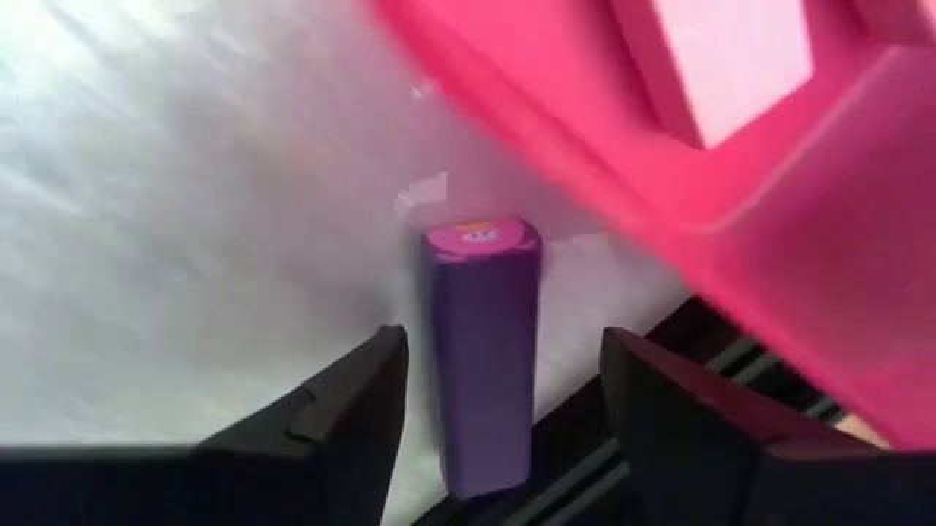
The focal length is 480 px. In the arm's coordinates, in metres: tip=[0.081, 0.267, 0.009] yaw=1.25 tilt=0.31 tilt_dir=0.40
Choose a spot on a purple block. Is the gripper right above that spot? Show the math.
Purple block: pixel (481, 351)
Going straight down, the gripper lands at: (507, 336)
Gap right in the image ≈ -0.006 m
Gap up in the image ≈ -0.004 m
Image right, in the arm's axes = (cos(yaw), sin(yaw)) = (cos(1.25), sin(1.25)) = (0.315, 0.949)
Image up, in the arm's axes = (-sin(yaw), cos(yaw)) = (-0.949, 0.315)
Move = gap right · image right + gap up · image up = -0.006 · (0.315, 0.949) + (-0.004) · (-0.949, 0.315) = (0.002, -0.007) m
Target = tip + move = (0.081, 0.267) + (0.002, -0.007) = (0.083, 0.260) m
Length of the move = √(0.002² + (-0.007)²) = 0.007 m
Lined up (within 0.02 m)? 0.007 < 0.02, so yes
